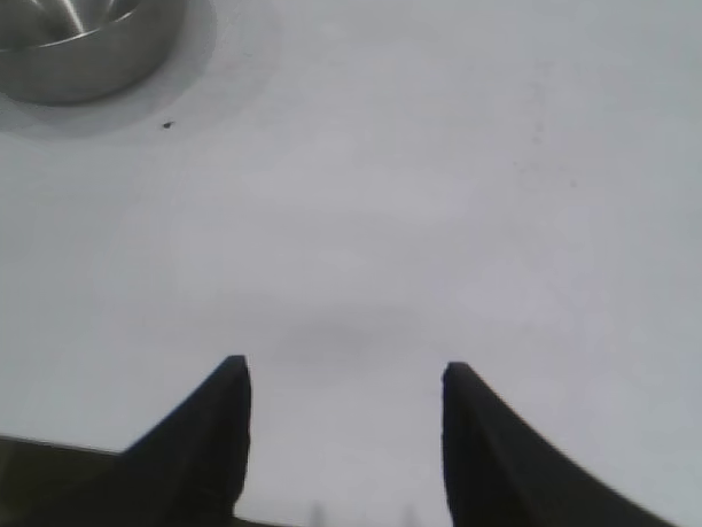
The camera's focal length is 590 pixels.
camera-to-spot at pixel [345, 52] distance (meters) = 0.469
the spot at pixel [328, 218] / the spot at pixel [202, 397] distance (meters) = 0.292
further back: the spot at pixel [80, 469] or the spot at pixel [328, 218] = spot at pixel [328, 218]
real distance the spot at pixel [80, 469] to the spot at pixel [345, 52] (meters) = 0.346
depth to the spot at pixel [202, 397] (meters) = 0.101
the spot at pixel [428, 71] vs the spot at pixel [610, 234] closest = spot at pixel [610, 234]
